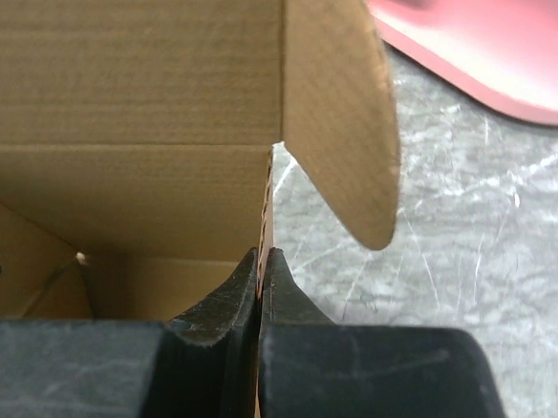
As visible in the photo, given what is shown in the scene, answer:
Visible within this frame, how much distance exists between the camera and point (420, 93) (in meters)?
0.299

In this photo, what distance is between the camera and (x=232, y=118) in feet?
0.321

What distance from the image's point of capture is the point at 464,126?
0.288 m

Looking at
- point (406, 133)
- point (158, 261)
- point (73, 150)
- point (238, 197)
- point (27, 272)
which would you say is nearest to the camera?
point (73, 150)

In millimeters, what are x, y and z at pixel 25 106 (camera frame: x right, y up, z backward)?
(-65, 26, -95)

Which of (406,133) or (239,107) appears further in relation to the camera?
(406,133)

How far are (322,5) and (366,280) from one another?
0.193m

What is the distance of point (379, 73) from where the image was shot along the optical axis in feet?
0.221

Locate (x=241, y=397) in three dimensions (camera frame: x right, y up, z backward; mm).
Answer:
(-6, -32, -63)

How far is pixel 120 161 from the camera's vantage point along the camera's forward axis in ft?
0.370

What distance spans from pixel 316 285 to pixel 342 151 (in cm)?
16.5

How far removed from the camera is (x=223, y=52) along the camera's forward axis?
83 millimetres

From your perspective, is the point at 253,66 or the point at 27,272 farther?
the point at 27,272

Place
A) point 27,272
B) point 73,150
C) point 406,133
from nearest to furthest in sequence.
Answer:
point 73,150, point 27,272, point 406,133

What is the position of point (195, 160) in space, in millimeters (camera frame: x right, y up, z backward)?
(-25, 14, -112)

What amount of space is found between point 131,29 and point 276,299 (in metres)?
0.070

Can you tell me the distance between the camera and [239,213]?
0.456 feet

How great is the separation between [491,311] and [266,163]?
7.83 inches

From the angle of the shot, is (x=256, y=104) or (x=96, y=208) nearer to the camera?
(x=256, y=104)

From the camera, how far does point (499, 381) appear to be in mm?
218

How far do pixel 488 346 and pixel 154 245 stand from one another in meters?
0.203

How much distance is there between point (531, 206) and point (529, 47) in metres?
0.124

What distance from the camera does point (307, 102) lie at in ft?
0.286
